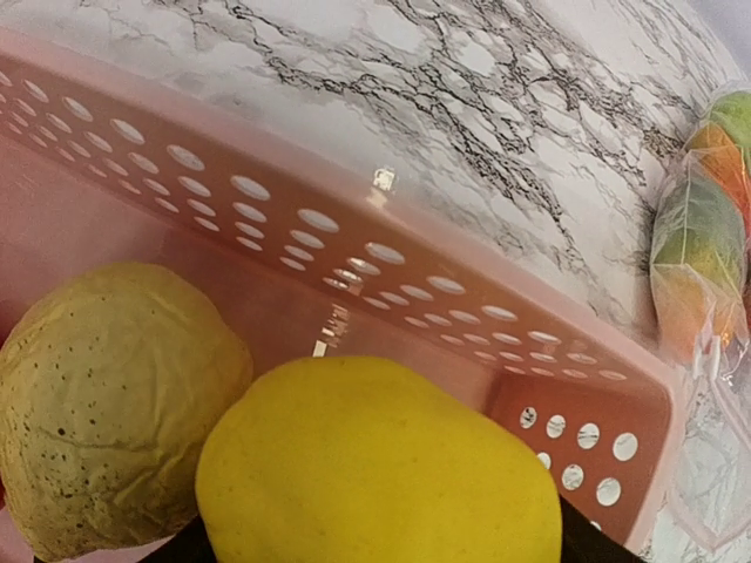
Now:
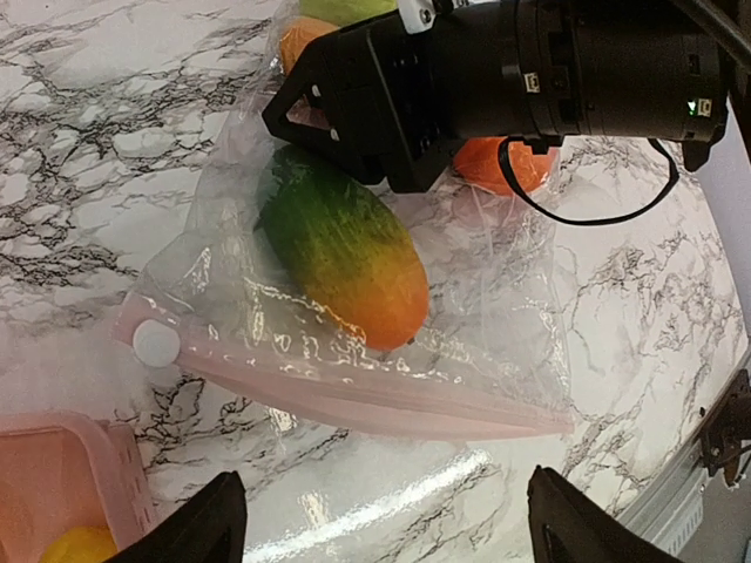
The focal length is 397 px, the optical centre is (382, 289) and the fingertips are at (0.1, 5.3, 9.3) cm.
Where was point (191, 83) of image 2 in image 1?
[636, 110]
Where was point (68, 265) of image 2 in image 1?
[517, 181]
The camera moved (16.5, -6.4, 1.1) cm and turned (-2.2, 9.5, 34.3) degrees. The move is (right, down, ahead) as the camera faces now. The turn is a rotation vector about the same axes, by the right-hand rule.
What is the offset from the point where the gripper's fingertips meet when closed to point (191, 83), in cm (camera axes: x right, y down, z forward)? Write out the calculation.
Same point in image 1: (636, 110)
Lens distortion: too large to triangulate
Depth ≈ 21.9 cm
Right of the camera ≈ -12.7 cm
Down from the camera ≈ -13.7 cm
From the fingertips = (right, down, depth) - fingertips = (-12.7, -13.7, 21.9) - (0.1, 5.3, 9.3) = (-12.8, -19.0, 12.6) cm
Between the fingers? no
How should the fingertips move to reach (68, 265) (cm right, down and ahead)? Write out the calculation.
Same point in image 1: (517, 181)
Lens distortion: too large to triangulate
Depth ≈ 16.9 cm
Right of the camera ≈ -17.1 cm
Down from the camera ≈ -1.3 cm
From the fingertips = (right, down, depth) - fingertips = (-17.1, -1.3, 16.9) - (0.1, 5.3, 9.3) = (-17.2, -6.6, 7.6) cm
Between the fingers? no
